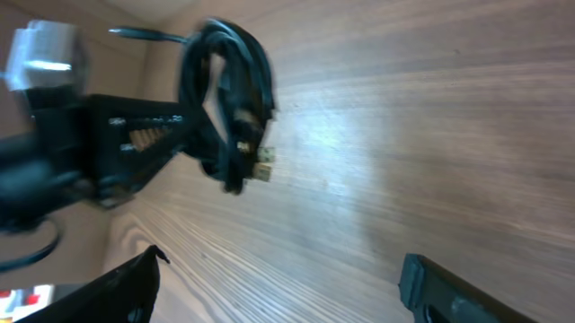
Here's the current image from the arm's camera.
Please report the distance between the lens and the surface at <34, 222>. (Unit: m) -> Its depth is about 0.193 m.
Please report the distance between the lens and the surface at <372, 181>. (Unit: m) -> Its depth is about 0.339 m.
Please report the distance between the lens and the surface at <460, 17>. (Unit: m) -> Its depth is about 0.302 m.
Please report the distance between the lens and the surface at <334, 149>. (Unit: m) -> Its depth is about 0.381 m.
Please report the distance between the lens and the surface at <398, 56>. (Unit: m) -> Its depth is about 0.341 m.
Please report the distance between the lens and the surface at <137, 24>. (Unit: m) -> Its depth is about 0.862 m.
